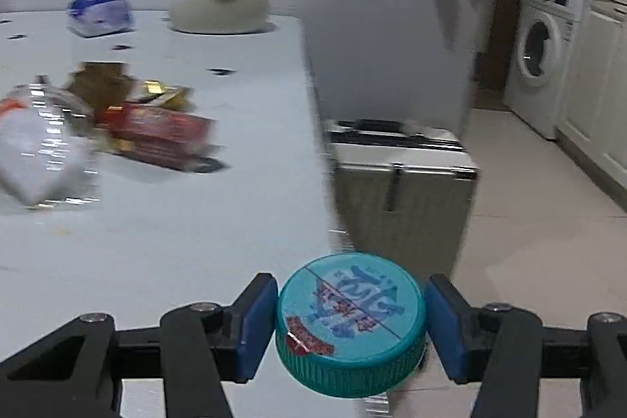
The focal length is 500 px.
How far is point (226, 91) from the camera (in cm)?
54.8
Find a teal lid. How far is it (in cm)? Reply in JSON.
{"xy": [350, 311], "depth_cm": 13.0}
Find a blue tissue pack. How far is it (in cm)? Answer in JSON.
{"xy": [96, 13], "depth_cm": 71.9}
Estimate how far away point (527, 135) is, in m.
2.758
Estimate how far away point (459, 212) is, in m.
0.983
